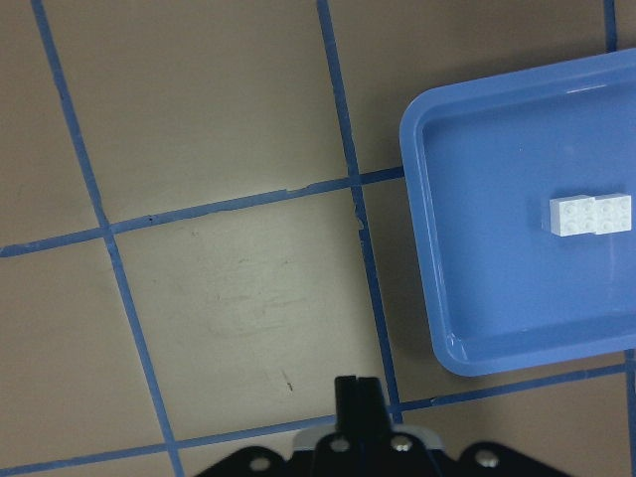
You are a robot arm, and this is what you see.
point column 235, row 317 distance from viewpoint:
48.6 cm
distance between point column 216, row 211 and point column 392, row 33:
24.0 cm
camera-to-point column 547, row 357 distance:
44.9 cm
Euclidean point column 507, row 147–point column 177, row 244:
34.2 cm
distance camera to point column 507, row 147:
44.2 cm
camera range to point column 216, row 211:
46.3 cm
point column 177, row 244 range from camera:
47.3 cm
